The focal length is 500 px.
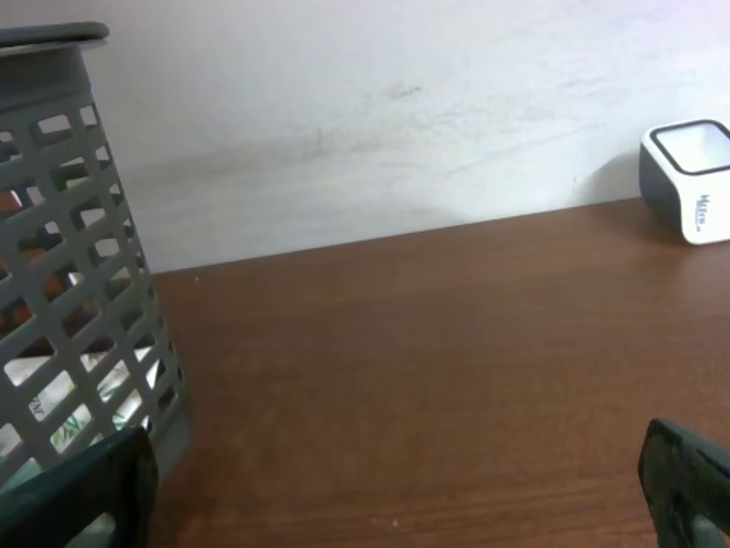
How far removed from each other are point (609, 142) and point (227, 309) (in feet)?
1.579

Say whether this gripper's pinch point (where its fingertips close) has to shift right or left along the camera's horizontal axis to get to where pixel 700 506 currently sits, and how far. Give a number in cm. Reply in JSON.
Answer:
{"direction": "right", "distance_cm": 4.6}

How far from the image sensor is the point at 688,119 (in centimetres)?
52.9

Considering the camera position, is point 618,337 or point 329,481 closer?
point 329,481

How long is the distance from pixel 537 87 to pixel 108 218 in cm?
45.3

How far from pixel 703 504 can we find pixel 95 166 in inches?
12.26

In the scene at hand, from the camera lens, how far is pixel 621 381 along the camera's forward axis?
1.092 ft

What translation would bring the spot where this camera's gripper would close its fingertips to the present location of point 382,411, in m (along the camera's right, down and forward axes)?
(0.007, 0.069, 0.273)

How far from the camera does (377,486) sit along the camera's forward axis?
31.1cm

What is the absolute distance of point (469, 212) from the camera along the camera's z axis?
619 millimetres

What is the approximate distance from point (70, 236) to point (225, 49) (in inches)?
15.08

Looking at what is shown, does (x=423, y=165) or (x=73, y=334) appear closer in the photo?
(x=73, y=334)

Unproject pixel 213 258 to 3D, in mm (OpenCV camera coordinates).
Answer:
(-209, -22, 704)

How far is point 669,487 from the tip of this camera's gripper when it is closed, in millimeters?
49

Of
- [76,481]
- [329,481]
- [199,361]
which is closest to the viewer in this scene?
[76,481]

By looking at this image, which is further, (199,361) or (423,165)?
(423,165)

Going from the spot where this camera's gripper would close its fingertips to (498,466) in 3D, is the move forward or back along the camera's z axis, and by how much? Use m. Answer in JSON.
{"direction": "forward", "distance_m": 0.205}

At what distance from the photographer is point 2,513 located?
6.6 centimetres

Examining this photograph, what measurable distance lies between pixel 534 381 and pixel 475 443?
0.071 meters

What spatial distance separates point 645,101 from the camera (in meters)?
0.527

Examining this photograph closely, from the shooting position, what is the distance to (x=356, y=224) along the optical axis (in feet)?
2.127

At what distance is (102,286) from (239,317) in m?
0.265

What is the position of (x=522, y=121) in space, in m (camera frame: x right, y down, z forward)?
(0.182, -0.176, 0.557)

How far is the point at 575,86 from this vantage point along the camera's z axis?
531 millimetres

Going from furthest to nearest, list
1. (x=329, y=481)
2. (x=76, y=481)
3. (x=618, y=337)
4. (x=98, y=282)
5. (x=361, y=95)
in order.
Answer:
(x=361, y=95) → (x=618, y=337) → (x=329, y=481) → (x=98, y=282) → (x=76, y=481)

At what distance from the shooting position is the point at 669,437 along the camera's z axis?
3.28 inches

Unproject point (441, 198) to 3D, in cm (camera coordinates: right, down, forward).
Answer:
(9.7, -9.4, 61.5)
